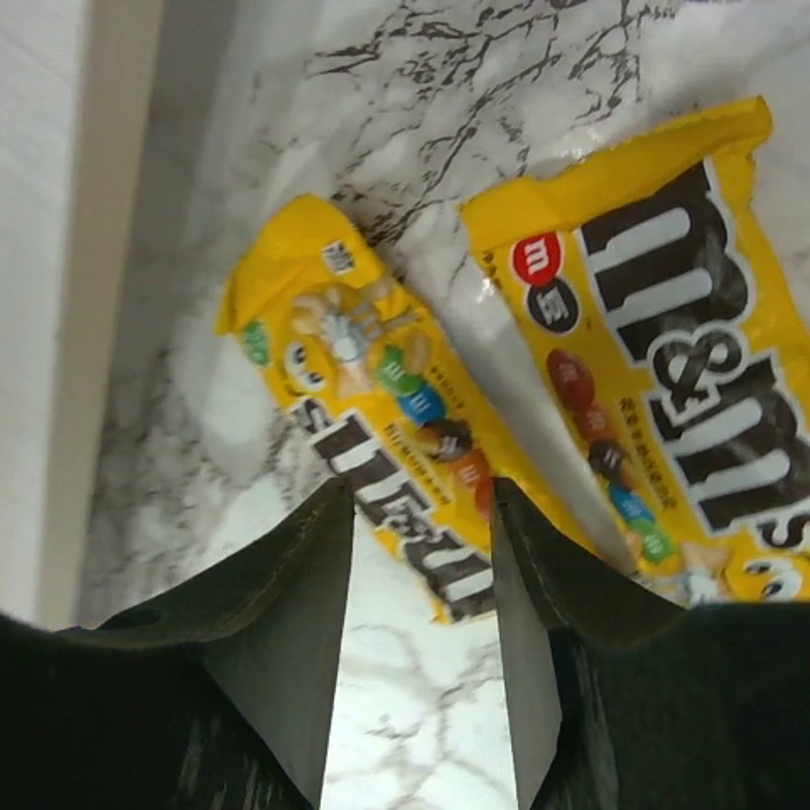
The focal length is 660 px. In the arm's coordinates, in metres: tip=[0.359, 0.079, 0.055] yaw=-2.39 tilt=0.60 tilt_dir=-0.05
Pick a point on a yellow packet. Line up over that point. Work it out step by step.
Yellow packet: pixel (706, 405)
Where the gripper would land: (458, 453)
Gap right in the image ≈ 0.055 m
Gap up in the image ≈ 0.027 m
Image right, in the arm's axes = (cos(yaw), sin(yaw)) = (cos(-2.39), sin(-2.39)) = (-0.731, -0.683)
Image up, in the arm's axes = (-sin(yaw), cos(yaw)) = (0.683, -0.731)
Move = gap right × image right + gap up × image up = 0.055 × (-0.731, -0.683) + 0.027 × (0.683, -0.731) = (-0.022, -0.057) m
Target = tip + move = (0.359, 0.079) + (-0.022, -0.057) = (0.337, 0.022) m
Length of the move = √((-0.022)² + (-0.057)²) = 0.061 m
Lined up to begin with (within 0.02 m)? 0.061 ≥ 0.02, so no
